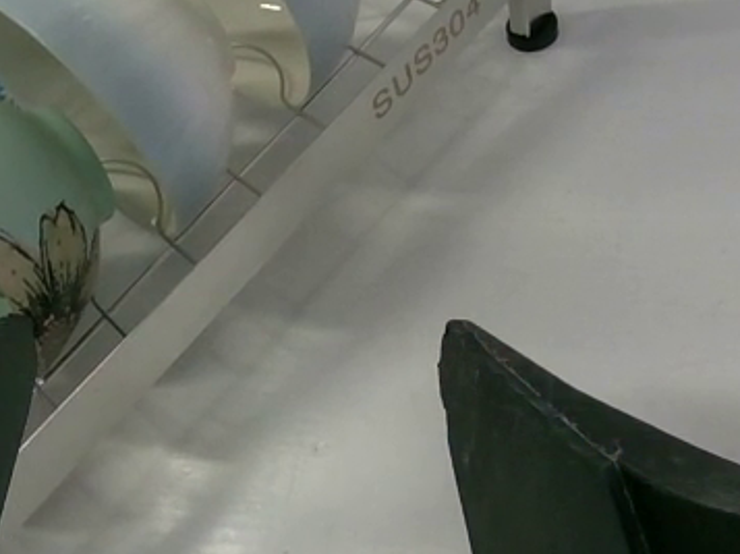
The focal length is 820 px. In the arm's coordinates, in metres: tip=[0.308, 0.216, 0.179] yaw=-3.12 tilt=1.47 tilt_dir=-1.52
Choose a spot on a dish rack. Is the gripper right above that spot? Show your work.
Dish rack: pixel (177, 293)
Going straight down, the gripper lands at: (419, 552)
Gap right in the image ≈ -0.062 m
Gap up in the image ≈ 0.076 m
Image right, in the arm's axes = (cos(yaw), sin(yaw)) = (cos(-3.12), sin(-3.12)) = (-1.000, -0.022)
Image up, in the arm's axes = (-sin(yaw), cos(yaw)) = (0.022, -1.000)
Move = gap right * image right + gap up * image up = -0.062 * (-1.000, -0.022) + 0.076 * (0.022, -1.000) = (0.064, -0.075) m
Goal = tip + move = (0.308, 0.216) + (0.064, -0.075) = (0.372, 0.141) m
Length of the move = sqrt(0.064^2 + (-0.075)^2) = 0.099 m
Lined up (within 0.02 m)? 0.099 >= 0.02, so no
